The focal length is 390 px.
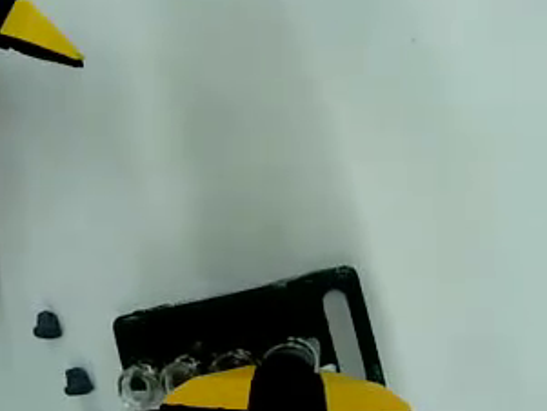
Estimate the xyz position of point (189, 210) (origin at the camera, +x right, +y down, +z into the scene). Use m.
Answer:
(-0.046, 0.003, 0.211)

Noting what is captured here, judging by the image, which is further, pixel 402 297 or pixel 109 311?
pixel 109 311

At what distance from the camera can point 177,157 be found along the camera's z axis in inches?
8.59

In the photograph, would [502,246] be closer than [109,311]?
Yes

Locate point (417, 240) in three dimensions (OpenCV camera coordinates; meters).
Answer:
(0.073, 0.019, 0.187)

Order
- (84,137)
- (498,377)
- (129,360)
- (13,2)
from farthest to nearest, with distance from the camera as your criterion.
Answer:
(84,137)
(129,360)
(498,377)
(13,2)

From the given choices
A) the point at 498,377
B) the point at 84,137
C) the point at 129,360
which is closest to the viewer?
the point at 498,377

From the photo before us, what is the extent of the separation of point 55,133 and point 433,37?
10.27 inches

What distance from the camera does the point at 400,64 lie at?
0.205 m

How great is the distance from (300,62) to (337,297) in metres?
0.134

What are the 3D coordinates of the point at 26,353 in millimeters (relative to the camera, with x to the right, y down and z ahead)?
(-171, 105, 214)

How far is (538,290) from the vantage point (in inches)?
6.66

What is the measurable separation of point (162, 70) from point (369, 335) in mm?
201

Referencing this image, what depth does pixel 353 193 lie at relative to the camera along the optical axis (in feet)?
0.646

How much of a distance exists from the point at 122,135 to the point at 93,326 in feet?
0.394

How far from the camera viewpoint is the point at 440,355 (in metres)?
0.174

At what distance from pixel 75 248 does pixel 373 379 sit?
189mm

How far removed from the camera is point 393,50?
0.208 metres

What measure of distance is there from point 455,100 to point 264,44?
11.9cm

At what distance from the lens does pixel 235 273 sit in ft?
0.655

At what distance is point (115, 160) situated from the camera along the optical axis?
225 mm

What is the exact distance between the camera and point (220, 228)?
206 mm

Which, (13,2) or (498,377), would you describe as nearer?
(13,2)
